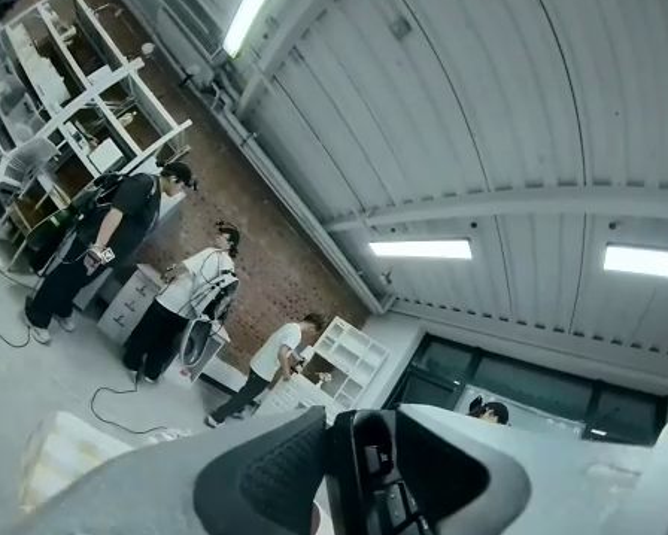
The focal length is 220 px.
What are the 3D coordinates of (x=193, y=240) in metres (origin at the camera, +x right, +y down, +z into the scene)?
(-1.678, -0.342, 2.527)

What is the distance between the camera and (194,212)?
252.6 cm

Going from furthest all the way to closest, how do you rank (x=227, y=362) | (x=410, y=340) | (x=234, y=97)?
(x=410, y=340) > (x=227, y=362) > (x=234, y=97)

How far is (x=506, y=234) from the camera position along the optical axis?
1752 millimetres

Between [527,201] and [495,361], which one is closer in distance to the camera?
[527,201]

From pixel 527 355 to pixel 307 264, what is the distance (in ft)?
11.195

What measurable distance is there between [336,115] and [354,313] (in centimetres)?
309.1

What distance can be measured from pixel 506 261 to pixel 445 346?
71.15 inches

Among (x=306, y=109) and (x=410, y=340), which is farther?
(x=410, y=340)

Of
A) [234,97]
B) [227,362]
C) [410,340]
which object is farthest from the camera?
[410,340]

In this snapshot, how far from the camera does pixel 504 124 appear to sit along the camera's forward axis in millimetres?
1189

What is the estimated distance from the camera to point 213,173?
8.634 ft

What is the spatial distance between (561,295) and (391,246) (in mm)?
1969

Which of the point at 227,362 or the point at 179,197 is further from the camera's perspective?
the point at 227,362

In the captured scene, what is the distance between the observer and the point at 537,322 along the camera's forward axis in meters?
2.108

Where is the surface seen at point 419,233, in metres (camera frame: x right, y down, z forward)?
(0.982, -0.414, 2.486)

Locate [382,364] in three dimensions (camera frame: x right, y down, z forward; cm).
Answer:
(72.2, 148.5, 318.3)

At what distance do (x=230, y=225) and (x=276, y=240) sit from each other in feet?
3.515

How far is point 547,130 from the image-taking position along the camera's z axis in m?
0.999

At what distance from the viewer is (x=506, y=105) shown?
3.591 feet

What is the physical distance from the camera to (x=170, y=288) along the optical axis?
1.683 metres

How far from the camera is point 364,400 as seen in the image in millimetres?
2889

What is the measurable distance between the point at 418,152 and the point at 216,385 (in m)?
3.523
